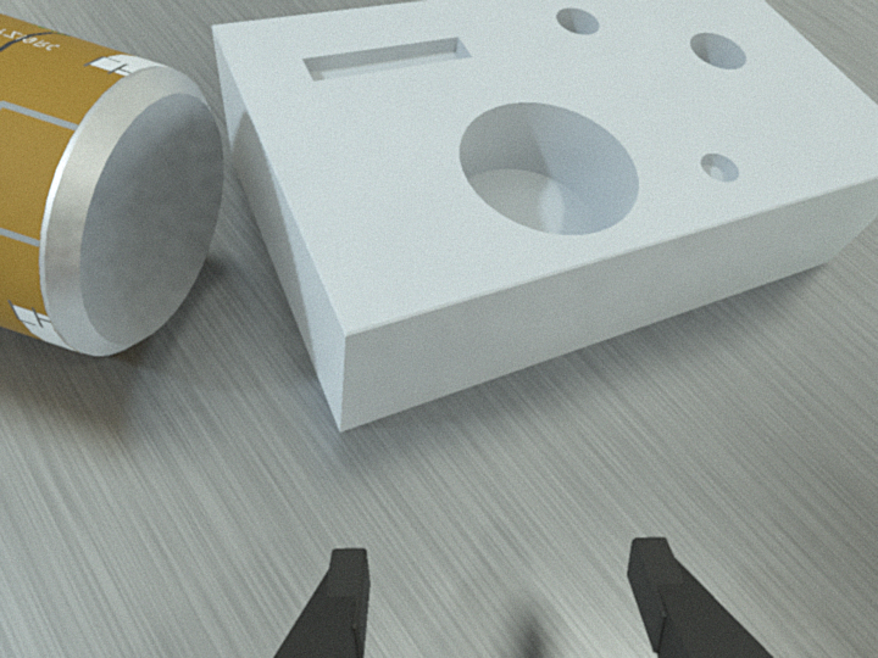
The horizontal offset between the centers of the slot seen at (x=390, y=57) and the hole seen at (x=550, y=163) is 2 inches.
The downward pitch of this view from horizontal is 57 deg.
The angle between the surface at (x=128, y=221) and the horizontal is 90 deg.
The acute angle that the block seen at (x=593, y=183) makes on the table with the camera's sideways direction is 25 deg.
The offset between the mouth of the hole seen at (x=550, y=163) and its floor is 1 inch.
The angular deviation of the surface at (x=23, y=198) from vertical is 47 deg.
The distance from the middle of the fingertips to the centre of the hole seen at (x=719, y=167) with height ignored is 4 inches.
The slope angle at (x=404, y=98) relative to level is 0 deg.
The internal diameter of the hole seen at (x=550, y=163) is 2 inches.
